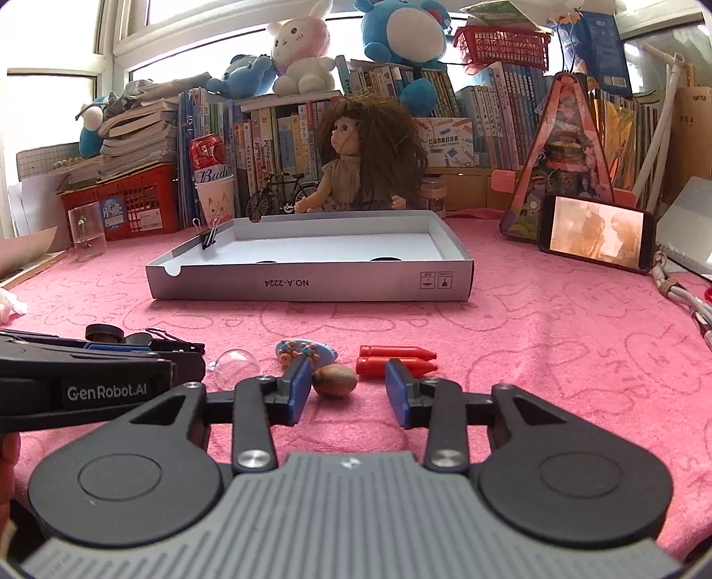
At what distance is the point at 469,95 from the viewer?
54.8 cm

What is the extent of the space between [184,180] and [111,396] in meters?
0.650

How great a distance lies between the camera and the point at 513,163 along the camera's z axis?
584 mm

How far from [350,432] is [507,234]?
0.392 meters

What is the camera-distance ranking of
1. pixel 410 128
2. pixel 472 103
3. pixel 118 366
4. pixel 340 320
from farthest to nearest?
pixel 472 103
pixel 410 128
pixel 340 320
pixel 118 366

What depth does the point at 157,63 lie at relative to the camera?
2.337 ft

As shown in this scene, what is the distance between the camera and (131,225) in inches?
24.81

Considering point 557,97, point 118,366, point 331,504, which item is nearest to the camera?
point 331,504

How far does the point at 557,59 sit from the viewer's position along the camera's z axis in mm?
538

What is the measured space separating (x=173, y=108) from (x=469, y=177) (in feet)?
2.043

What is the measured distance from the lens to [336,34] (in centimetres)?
62.5

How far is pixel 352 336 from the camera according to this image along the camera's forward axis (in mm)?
227

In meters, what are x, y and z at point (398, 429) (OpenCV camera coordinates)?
(0.022, 0.069, 0.145)

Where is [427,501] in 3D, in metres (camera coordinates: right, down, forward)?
(0.012, 0.036, 0.045)

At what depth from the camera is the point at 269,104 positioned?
0.584 meters

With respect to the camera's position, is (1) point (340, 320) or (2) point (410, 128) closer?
(1) point (340, 320)

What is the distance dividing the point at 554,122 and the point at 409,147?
224mm

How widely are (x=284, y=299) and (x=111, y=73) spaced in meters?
1.071

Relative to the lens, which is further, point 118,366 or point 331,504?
point 118,366

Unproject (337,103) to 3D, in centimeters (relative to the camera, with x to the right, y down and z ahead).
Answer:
(-2.4, -29.4, 48.9)

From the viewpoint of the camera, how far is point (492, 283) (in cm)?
30.0

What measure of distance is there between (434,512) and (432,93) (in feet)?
2.159

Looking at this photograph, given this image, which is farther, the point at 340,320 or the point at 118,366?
the point at 340,320
